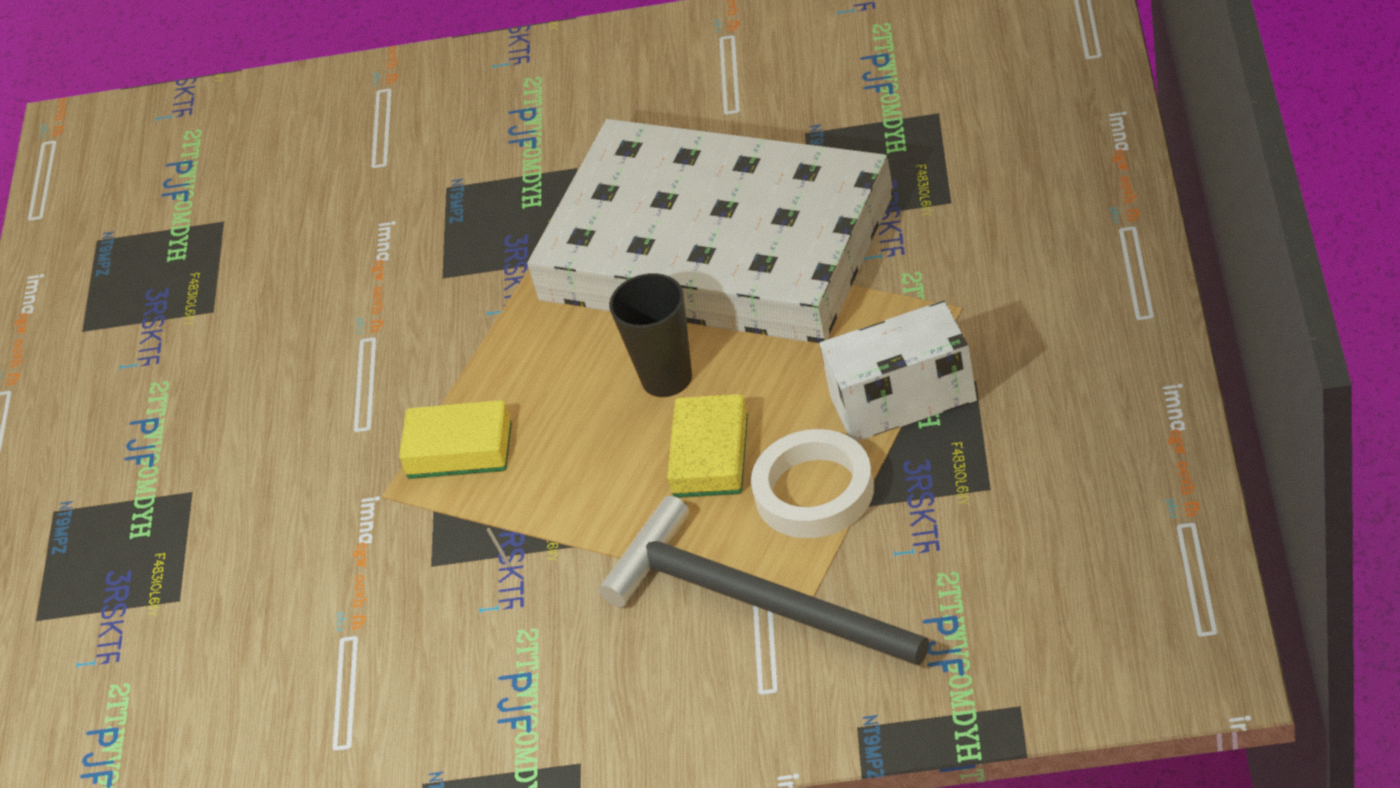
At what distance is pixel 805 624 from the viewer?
242.4 centimetres

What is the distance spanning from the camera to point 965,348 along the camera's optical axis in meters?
2.52

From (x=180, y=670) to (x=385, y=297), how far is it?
46.4cm

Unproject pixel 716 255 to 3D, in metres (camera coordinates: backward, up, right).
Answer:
(-2.683, 0.130, 0.015)

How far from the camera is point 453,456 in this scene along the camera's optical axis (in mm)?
2601

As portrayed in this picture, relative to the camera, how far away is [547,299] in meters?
2.75

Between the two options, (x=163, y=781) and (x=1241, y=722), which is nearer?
(x=1241, y=722)

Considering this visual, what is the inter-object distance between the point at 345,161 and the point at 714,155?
16.42 inches

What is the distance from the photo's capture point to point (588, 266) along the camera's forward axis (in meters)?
2.70

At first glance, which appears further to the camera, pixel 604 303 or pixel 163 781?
pixel 604 303

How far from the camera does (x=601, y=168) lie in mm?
2793

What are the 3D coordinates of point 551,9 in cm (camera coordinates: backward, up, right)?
(-437.1, 58.8, -22.7)

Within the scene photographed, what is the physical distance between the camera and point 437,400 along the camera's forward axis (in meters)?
2.69

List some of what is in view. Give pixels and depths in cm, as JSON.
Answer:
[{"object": "box", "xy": [716, 226], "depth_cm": 270.9}]

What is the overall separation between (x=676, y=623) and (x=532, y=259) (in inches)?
17.29

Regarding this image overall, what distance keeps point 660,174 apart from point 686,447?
13.37 inches

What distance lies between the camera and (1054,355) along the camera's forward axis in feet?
8.52

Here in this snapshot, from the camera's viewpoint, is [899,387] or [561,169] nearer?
[899,387]
